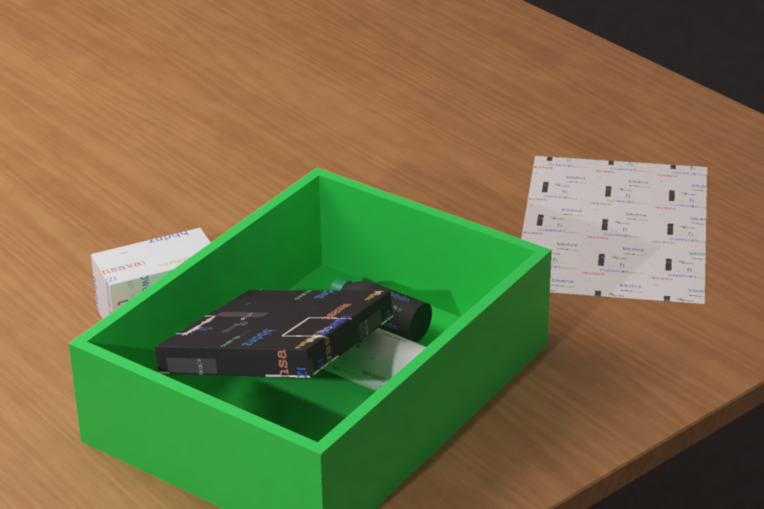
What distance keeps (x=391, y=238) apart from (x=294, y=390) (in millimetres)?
218

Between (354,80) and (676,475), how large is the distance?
916 millimetres

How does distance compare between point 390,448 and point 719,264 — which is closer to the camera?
point 390,448

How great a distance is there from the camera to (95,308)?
6.836 feet

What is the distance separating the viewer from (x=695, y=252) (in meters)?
2.163

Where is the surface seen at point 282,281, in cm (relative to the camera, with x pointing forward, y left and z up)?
(208.7, 11.0, -3.0)

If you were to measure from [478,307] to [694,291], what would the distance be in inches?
13.40

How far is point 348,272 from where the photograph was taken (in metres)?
2.126

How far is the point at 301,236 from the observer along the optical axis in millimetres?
2091

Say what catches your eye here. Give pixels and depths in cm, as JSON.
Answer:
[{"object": "box", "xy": [274, 333], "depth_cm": 181.4}]

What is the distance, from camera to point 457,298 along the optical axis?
204.6cm

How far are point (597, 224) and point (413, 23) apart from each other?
57.3 cm

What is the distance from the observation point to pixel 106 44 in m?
2.621

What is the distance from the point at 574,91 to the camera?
2.491m

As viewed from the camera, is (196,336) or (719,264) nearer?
(196,336)

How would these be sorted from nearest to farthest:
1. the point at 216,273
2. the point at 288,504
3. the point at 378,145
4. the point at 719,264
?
the point at 288,504 < the point at 216,273 < the point at 719,264 < the point at 378,145

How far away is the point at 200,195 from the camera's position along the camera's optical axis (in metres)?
2.281

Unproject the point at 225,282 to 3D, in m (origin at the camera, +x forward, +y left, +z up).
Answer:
(1.994, 0.164, -0.030)
